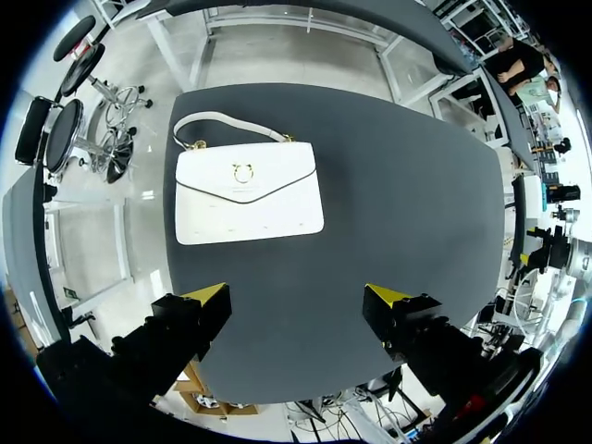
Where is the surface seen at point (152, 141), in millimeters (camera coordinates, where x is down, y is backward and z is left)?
(-499, -932, 920)

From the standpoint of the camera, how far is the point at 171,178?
277 mm

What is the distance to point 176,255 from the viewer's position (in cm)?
28.1

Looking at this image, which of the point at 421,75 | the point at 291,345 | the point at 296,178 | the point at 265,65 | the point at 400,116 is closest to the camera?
the point at 296,178

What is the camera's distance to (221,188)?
9.11 inches

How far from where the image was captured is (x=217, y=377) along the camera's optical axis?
29.2cm

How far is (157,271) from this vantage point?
37.55 inches

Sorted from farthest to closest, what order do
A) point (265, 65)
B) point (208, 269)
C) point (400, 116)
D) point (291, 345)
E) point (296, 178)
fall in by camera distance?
point (265, 65) > point (400, 116) > point (291, 345) > point (208, 269) > point (296, 178)

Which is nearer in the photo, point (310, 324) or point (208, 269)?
point (208, 269)

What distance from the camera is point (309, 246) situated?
32.2 centimetres

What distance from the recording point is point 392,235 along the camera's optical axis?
0.354 metres

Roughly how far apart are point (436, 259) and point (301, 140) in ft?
1.355

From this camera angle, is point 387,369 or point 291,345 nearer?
point 291,345

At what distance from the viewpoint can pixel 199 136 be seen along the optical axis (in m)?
0.285

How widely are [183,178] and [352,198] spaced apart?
27.3cm

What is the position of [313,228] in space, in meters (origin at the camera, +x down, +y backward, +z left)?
(0.011, -0.259, -0.023)

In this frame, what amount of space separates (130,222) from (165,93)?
2.969 ft

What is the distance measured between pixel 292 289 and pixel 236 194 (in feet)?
0.610

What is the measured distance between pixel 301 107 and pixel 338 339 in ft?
1.486

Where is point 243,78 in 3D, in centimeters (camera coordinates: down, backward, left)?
(-93.1, -100.9, 34.2)

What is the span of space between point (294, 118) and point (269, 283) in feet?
0.942

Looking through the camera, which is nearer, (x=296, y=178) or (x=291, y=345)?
(x=296, y=178)

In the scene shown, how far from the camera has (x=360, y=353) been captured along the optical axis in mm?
350
